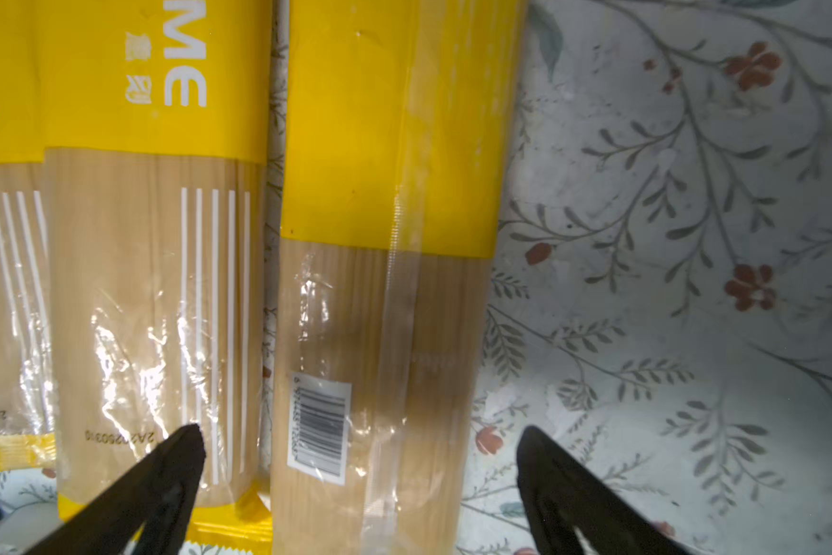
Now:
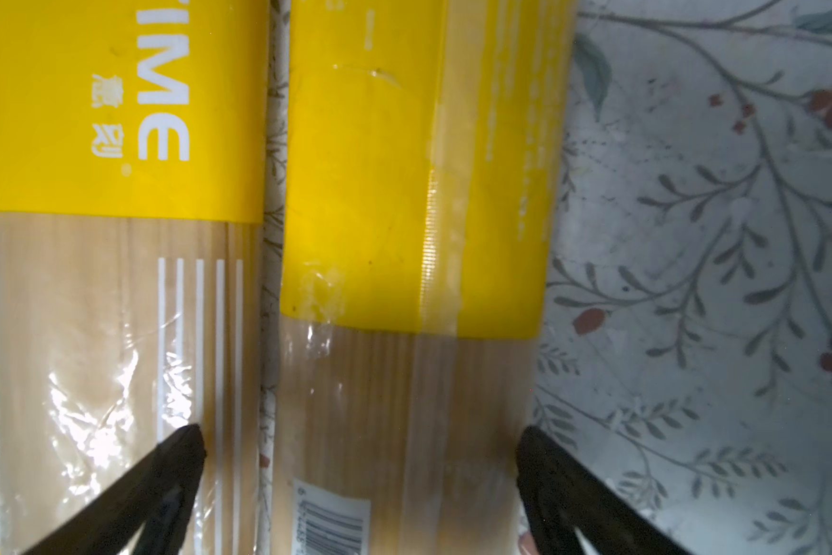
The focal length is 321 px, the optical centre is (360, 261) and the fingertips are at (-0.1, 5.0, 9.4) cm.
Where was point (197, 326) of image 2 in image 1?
[213, 244]
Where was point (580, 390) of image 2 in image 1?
[529, 311]
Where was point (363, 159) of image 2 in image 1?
[348, 107]
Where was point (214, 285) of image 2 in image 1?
[227, 211]
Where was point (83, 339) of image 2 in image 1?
[120, 255]
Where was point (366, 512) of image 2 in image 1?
[348, 393]
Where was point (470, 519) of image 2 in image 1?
[431, 400]
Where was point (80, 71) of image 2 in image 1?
[115, 29]
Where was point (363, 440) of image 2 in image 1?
[346, 335]
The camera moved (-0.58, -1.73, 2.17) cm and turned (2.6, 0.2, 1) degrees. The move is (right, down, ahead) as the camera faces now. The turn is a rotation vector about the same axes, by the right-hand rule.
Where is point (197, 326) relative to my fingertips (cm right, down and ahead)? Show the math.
Same point in image 1: (213, 244)
Lens distortion: small, but non-square pixels can throw off triangulation
Depth by eye ≈ 9.6 cm
Right of the camera = (x - centre x) · depth / focal length = (197 - 360) · 9.6 / 321 = -4.9 cm
Down from the camera = (y - centre y) · depth / focal length = (326 - 261) · 9.6 / 321 = 1.9 cm
Offset = (right, down, depth) - fingertips = (-4.9, 1.9, 9.6) - (-0.1, 5.0, 9.4) = (-4.8, -3.1, 0.2) cm
If I closed now, would that point be between the fingertips? no
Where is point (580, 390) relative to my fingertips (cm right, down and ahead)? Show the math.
Same point in image 1: (529, 311)
Lens distortion: small
Corrected for the turn = (529, 311) rotated by (-2.6, -0.2, -1) degrees = (530, 323)
Shift in y = 323 - 390 = -67 px
Pixels from centre = 323 - 261 = 62 px
Depth = (focal length · move down - pixels from centre · move ahead) / shift = (321 · (-1.73) - 62 · 2.17) / (-67) = (-555.33 - 134.54) / (-67) = -689.87 / (-67) = 10.3 cm
Right of the camera ≈ 7.1 cm
Down from the camera ≈ 3.9 cm
Offset = (right, down, depth) - fingertips = (7.1, 3.9, 10.3) - (-0.1, 5.0, 9.4) = (7.2, -1.1, 0.9) cm
If I closed now, would that point be between the fingertips? no
